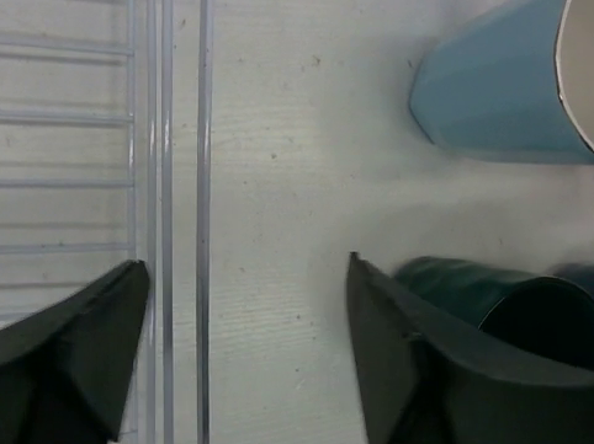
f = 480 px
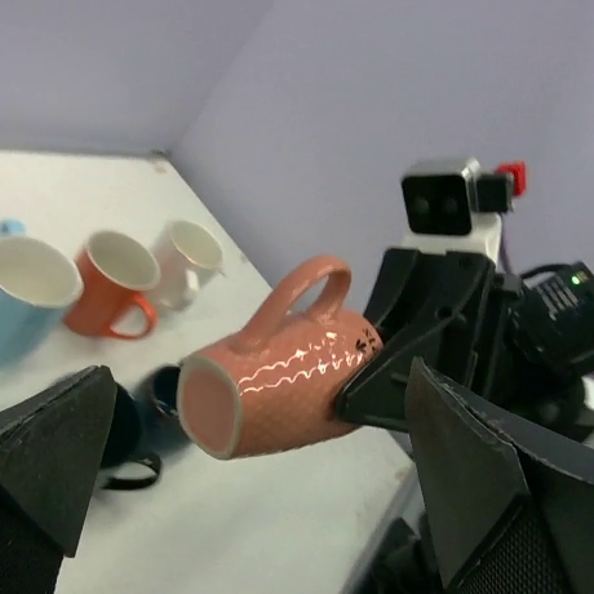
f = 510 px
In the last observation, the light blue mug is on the left.
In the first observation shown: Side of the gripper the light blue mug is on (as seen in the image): right
